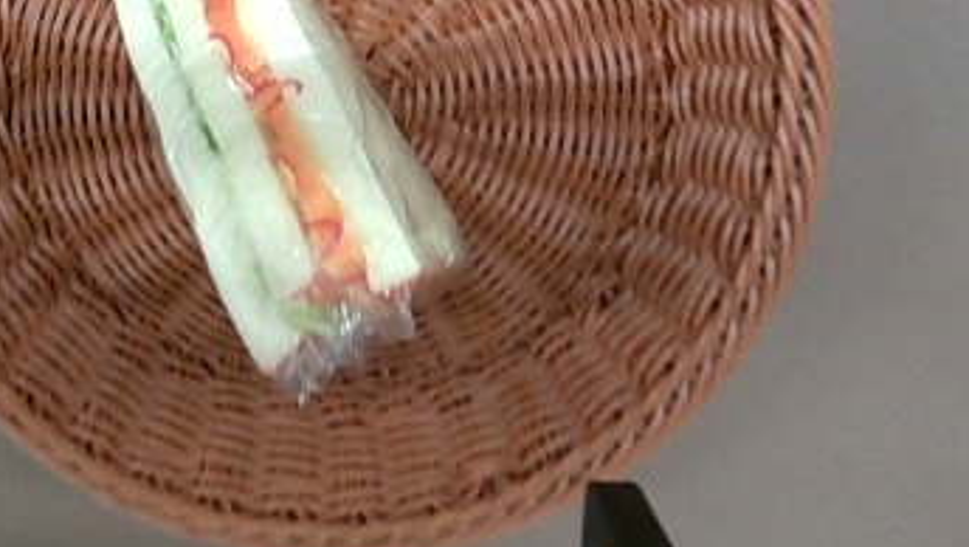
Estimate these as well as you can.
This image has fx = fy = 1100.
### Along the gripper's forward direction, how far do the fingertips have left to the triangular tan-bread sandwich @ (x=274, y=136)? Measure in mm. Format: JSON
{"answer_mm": 122}

